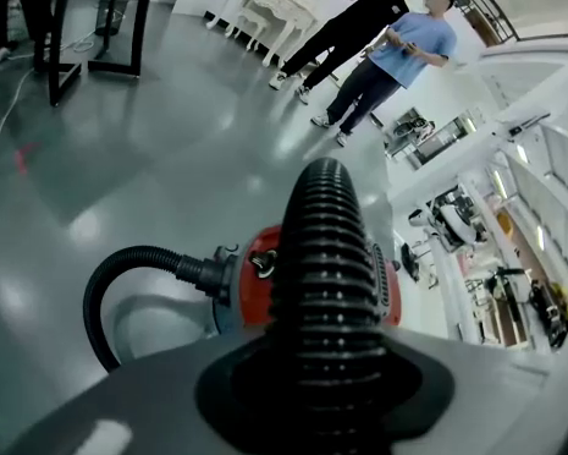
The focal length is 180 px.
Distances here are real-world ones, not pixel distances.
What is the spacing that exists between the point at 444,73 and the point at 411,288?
16.385ft

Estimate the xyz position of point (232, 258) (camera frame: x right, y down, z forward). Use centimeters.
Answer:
(-9.4, 5.7, 33.7)

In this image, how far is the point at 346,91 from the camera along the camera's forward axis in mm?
1497

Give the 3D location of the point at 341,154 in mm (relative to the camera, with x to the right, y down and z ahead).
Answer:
(511, -675, 1564)

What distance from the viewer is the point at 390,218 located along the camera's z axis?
1.506m

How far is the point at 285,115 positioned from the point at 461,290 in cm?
185.4

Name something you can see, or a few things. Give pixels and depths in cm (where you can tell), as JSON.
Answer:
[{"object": "vacuum cleaner", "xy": [251, 281], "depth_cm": 26.8}, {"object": "hose", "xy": [326, 270]}]

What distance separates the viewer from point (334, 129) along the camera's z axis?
5.974ft

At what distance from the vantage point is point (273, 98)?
1401 millimetres

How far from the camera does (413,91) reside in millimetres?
3113

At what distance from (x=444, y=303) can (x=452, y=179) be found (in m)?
1.116

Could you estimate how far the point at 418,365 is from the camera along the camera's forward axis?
55 mm

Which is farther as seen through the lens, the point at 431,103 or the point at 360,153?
the point at 431,103

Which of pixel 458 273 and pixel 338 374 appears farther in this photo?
pixel 458 273

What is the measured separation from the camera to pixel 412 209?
57.60 inches

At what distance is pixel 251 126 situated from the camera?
1.044m

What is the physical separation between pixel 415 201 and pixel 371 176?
0.530m
